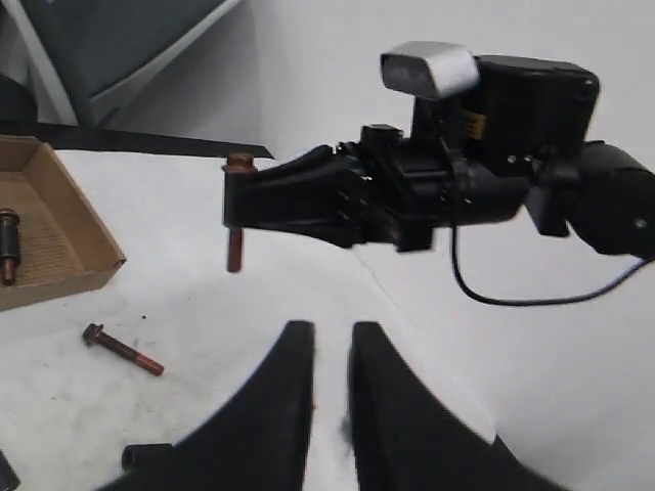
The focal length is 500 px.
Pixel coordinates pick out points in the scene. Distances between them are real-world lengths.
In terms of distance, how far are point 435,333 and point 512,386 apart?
13.6 cm

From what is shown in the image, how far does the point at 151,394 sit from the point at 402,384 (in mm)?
400

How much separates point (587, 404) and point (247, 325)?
0.505 metres

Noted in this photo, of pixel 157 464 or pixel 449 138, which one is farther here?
pixel 449 138

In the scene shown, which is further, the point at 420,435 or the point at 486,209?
the point at 486,209

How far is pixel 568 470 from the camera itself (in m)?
0.748

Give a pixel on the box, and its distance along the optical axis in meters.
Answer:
(61,240), 0.481 meters

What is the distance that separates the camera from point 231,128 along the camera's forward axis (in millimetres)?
997

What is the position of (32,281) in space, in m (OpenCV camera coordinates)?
(-0.249, 0.049, 0.429)

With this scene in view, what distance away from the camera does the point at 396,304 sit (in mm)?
863

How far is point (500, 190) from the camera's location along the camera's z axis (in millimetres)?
299

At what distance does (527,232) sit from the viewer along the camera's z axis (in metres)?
0.733

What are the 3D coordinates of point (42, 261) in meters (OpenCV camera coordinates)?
(-0.252, 0.033, 0.450)

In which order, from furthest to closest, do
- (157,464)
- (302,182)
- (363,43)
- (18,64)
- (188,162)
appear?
(18,64)
(363,43)
(188,162)
(302,182)
(157,464)

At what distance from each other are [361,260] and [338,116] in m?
0.255

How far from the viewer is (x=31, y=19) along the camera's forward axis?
1.759ft

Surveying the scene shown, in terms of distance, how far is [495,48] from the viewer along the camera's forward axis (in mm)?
701

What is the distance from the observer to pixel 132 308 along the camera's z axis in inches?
19.05
